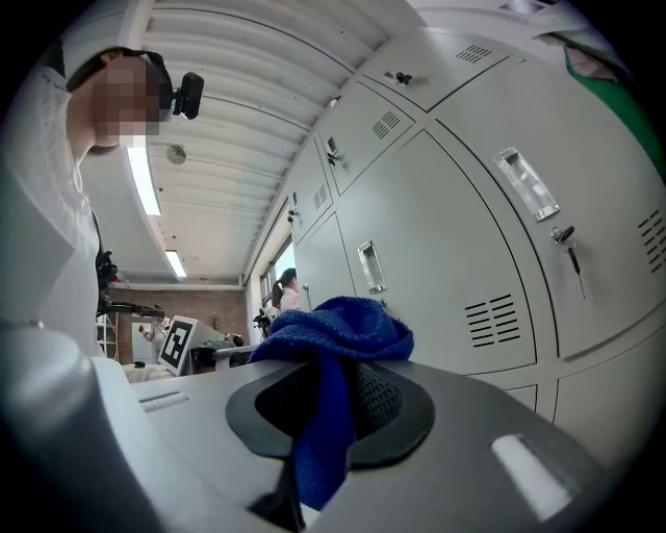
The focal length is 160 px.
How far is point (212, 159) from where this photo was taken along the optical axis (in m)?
1.31

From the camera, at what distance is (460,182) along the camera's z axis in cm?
18.3

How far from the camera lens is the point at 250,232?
9.127 ft

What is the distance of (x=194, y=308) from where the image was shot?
3.45 meters

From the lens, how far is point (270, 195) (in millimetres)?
2094

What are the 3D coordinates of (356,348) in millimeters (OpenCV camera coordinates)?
(14, 47, 87)

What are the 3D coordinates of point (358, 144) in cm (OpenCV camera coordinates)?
(7.1, -34.3, 36.2)

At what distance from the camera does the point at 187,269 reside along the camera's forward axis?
318.9 centimetres

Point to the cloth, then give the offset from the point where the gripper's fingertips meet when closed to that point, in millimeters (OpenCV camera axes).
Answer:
[334,327], offset (8, -18, -15)

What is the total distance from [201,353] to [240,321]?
5029 millimetres

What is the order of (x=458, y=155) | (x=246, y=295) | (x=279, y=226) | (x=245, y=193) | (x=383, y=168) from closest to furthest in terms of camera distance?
1. (x=458, y=155)
2. (x=383, y=168)
3. (x=245, y=193)
4. (x=279, y=226)
5. (x=246, y=295)

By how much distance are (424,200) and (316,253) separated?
34.2 centimetres

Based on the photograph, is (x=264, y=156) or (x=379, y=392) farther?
(x=264, y=156)

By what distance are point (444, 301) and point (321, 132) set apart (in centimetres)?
72.8

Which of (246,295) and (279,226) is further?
(246,295)

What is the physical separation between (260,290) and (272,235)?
2.02 meters

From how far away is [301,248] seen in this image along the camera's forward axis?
0.59m

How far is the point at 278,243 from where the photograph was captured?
9.215 ft
